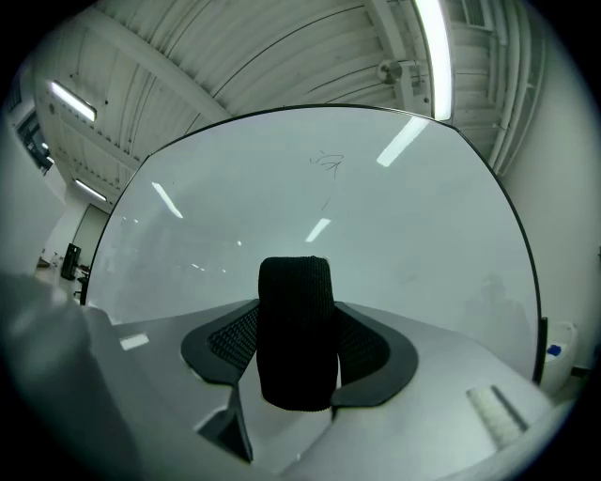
Q: Depth to the spot at (308, 294), please. Report lengths in inches.
A: 3.5
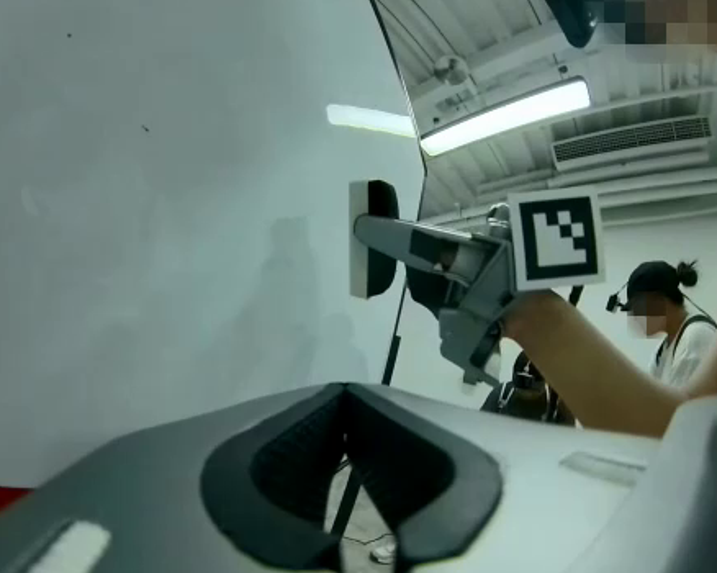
Q: Depth to the spot at (344, 308), please. Report lengths in inches.
A: 15.1
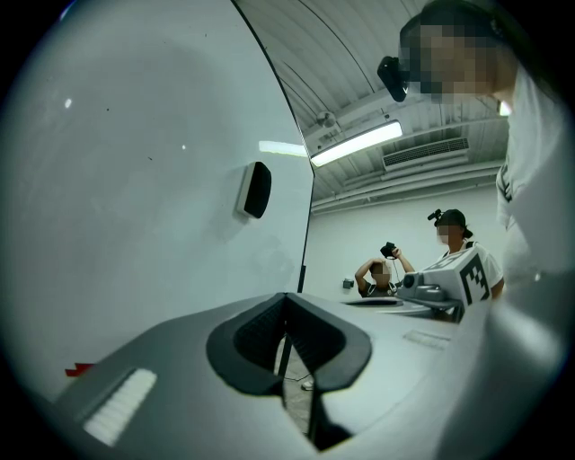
Q: Depth to the spot at (298, 236), please. Report lengths in inches.
A: 22.4
